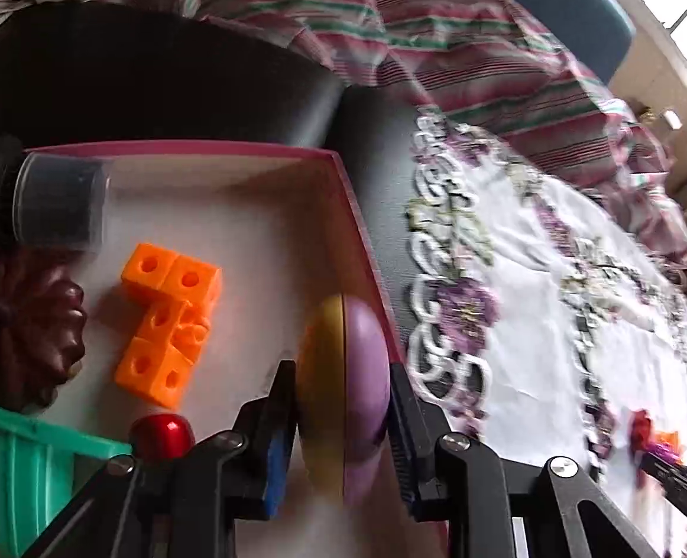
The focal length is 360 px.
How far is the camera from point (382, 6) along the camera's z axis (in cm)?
46.9

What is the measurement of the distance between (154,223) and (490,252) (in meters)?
0.232

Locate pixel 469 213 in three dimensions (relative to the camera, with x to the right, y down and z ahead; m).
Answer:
(0.101, -0.052, 0.276)

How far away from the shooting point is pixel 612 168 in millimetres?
451

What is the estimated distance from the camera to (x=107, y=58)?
0.217 meters

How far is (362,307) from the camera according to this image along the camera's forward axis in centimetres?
10.6

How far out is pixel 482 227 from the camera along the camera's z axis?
0.275 m

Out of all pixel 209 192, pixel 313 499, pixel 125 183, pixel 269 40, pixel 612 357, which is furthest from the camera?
pixel 269 40

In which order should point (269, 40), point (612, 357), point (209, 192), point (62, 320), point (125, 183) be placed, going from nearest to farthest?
point (62, 320) → point (125, 183) → point (209, 192) → point (612, 357) → point (269, 40)

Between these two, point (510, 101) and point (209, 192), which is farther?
point (510, 101)

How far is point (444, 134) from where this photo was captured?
324 mm

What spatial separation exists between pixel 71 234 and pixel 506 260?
286 mm

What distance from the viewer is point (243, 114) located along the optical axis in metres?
0.238

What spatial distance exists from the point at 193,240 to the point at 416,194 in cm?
16.2

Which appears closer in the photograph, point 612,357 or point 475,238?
point 475,238

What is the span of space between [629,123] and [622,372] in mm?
560

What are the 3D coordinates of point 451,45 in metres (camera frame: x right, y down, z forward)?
(0.175, -0.374, 0.478)

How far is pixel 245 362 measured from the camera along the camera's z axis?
0.496ft

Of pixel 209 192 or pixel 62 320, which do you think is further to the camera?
pixel 209 192

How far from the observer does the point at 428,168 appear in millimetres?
282

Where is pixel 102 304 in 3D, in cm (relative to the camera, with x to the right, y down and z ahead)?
(-10.7, 1.1, 13.6)

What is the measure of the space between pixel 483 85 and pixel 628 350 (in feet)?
1.397

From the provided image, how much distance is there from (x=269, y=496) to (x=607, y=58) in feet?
3.593
